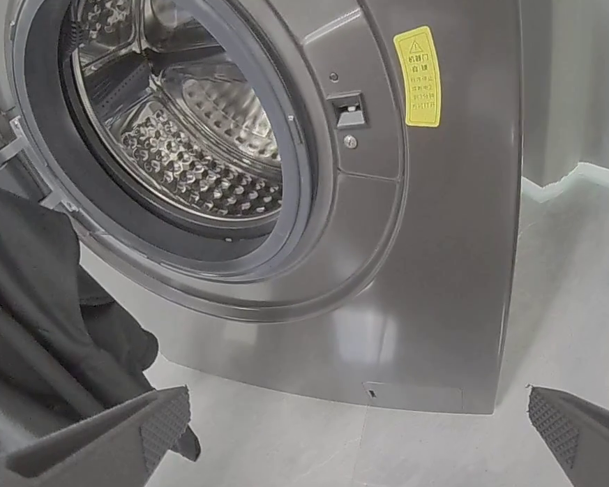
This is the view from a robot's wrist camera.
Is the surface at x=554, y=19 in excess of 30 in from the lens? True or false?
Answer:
false
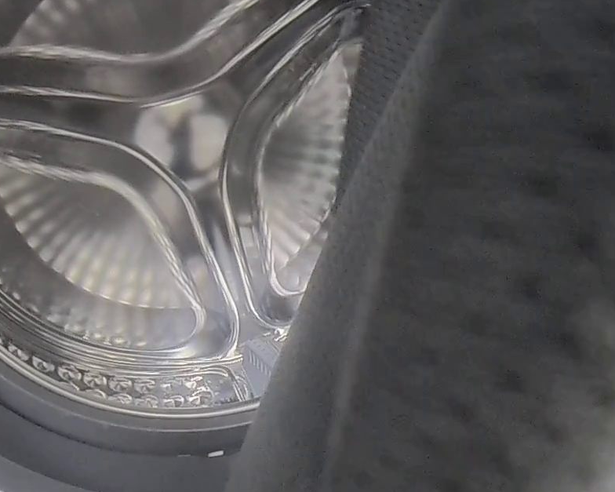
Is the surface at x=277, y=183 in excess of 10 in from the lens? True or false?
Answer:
true
